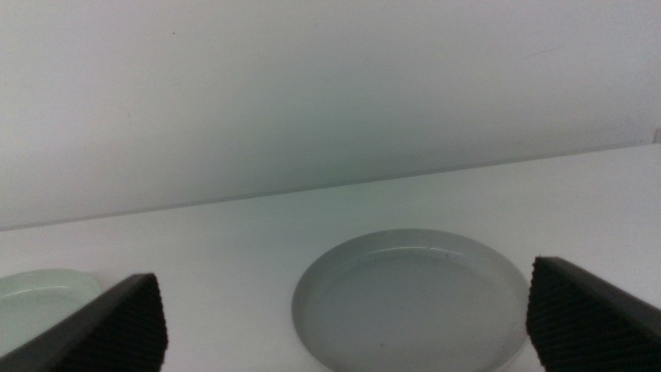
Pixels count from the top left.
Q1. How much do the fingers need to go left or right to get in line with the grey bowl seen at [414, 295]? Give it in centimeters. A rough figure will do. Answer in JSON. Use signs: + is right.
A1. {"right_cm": 7}

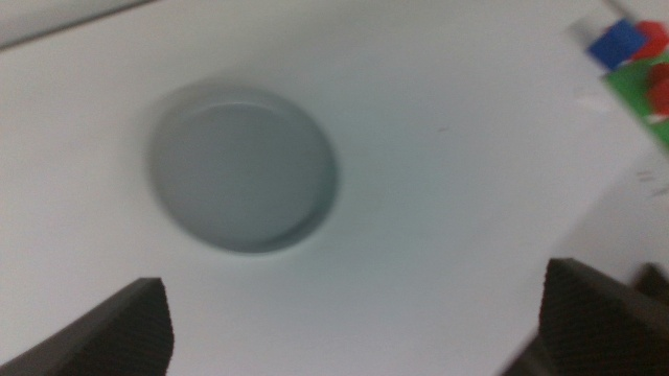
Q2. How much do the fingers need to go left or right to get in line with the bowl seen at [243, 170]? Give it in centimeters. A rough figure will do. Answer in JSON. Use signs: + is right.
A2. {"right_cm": -10}

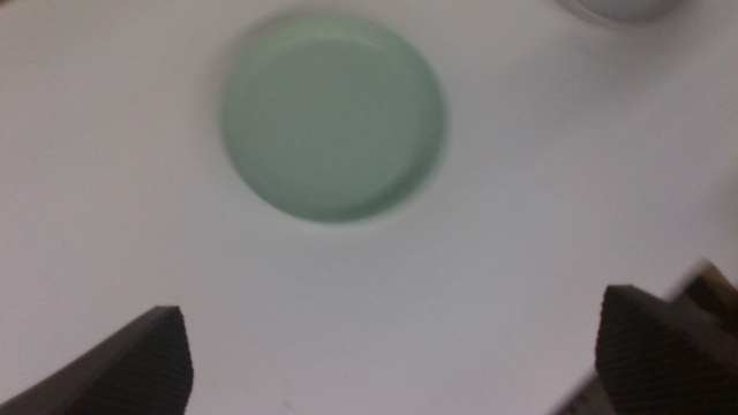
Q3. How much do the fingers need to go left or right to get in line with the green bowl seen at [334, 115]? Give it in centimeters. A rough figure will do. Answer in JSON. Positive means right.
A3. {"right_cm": -3}

